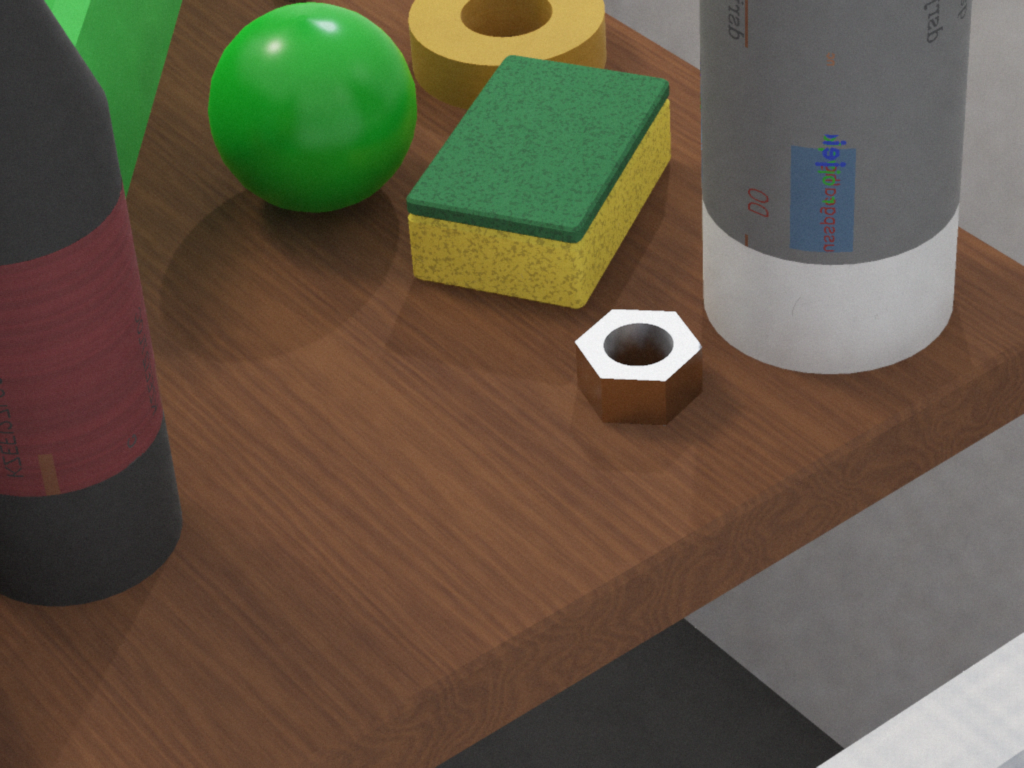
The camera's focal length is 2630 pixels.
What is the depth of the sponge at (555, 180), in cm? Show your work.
Actual size ≈ 7.1 cm
Edge pixels: (434, 158), (646, 198)
Apparent size = sqrt((646 - 434)^2 + (198 - 158)^2) = 216 px
Depth = focal length * actual size / apparent size = 2630 * 7.1 / 216 = 86.4 cm
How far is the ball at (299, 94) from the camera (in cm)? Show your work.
Actual size ≈ 6.5 cm
Edge pixels: (239, 34), (386, 181)
Apparent size = sqrt((386 - 239)^2 + (181 - 34)^2) = 208 px
Depth = focal length * actual size / apparent size = 2630 * 6.5 / 208 = 82.2 cm
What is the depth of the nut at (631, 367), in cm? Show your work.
Actual size ≈ 3.6 cm
Edge pixels: (577, 367), (701, 367)
Apparent size = 701 - 577 = 124 px
Depth = focal length * actual size / apparent size = 2630 * 3.6 / 124 = 76.4 cm
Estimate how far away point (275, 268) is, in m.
0.83
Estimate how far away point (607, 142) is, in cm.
82.2
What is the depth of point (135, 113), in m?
0.89
